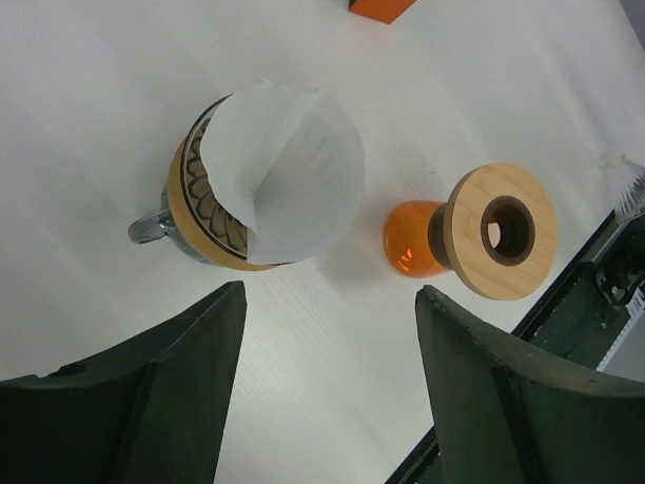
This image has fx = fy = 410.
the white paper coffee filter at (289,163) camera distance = 29.4 centimeters.
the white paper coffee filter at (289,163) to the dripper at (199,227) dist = 8.6 centimeters.
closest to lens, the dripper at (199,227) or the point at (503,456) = The point at (503,456).
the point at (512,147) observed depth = 54.5 centimeters.
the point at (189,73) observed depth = 39.6 centimeters.
